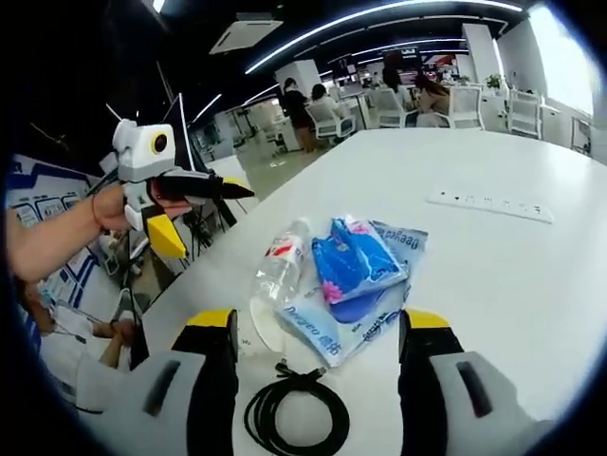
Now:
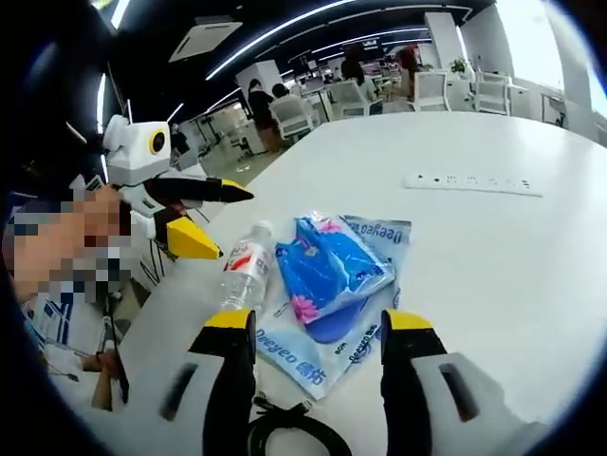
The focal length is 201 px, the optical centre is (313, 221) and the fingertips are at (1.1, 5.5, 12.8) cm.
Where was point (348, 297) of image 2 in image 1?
[368, 286]
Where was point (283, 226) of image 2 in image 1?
[320, 224]
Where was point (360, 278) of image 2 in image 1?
[380, 273]
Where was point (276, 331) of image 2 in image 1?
[305, 309]
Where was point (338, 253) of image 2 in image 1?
[365, 251]
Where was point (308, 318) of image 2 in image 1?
[334, 300]
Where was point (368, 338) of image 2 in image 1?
[380, 322]
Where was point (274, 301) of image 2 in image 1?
[306, 285]
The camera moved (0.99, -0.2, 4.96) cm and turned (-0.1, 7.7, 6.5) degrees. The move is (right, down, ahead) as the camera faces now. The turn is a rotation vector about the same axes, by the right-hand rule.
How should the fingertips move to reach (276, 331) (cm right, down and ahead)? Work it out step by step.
Match in image 1: (305, 309)
Lens distortion: too large to triangulate
Depth by eye ≈ 18.7 cm
Right of the camera ≈ -4.0 cm
Down from the camera ≈ 11.6 cm
Offset = (right, down, depth) - fingertips = (-4.0, 11.6, 18.7) - (1.1, 5.5, 12.8) = (-5.1, 6.1, 5.9) cm
Would the fingertips close on that exact spot? no
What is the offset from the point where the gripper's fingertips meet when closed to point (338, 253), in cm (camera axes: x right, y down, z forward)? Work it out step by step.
Match in image 1: (365, 251)
Lens distortion: small
Without the rotation = (365, 251) rotated by (0.1, -7.7, -6.5) degrees = (340, 245)
Parallax in y = 245 - 253 = -8 px, too small to triangulate
Depth by eye ≈ 21.1 cm
Right of the camera = (x - centre x) · depth / focal length = (338 - 313) · 21.1 / 201 = 2.6 cm
Down from the camera = (y - centre y) · depth / focal length = (253 - 221) · 21.1 / 201 = 3.4 cm
Offset = (right, down, depth) - fingertips = (2.6, 3.4, 21.1) - (1.1, 5.5, 12.8) = (1.5, -2.1, 8.3) cm
Would the fingertips close on that exact spot? no
